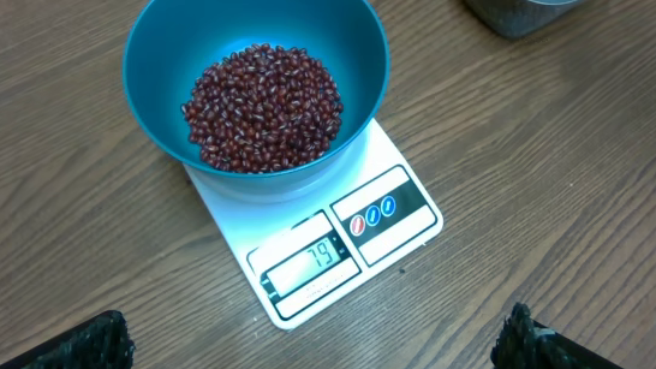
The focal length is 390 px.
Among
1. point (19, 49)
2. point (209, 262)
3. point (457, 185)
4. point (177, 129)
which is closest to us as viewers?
point (177, 129)

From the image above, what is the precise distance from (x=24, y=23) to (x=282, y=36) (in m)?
0.265

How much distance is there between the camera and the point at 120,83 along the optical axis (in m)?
0.355

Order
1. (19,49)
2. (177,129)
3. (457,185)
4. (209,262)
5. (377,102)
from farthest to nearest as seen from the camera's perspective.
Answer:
(19,49) → (457,185) → (209,262) → (177,129) → (377,102)

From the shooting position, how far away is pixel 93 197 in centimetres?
31.4

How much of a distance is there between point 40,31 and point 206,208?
0.821 ft

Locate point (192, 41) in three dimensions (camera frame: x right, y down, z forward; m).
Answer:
(-0.103, -0.108, 0.296)

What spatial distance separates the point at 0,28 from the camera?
1.218ft

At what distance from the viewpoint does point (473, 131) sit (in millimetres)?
352

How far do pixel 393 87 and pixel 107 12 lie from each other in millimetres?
290

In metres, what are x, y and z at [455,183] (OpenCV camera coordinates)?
(0.108, -0.001, 0.333)

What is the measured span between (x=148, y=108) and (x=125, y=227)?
112 mm

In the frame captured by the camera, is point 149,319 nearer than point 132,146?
Yes

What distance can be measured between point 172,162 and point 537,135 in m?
0.322

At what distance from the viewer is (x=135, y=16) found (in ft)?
1.257

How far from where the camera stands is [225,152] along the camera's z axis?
0.274 metres

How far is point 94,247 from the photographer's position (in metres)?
0.300

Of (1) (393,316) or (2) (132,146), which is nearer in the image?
(1) (393,316)

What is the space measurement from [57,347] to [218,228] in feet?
0.794

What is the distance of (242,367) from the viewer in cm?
27.4

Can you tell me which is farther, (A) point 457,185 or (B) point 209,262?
(A) point 457,185

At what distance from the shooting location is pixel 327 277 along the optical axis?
286 mm

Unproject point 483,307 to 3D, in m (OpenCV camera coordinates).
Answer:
(0.119, 0.094, 0.297)
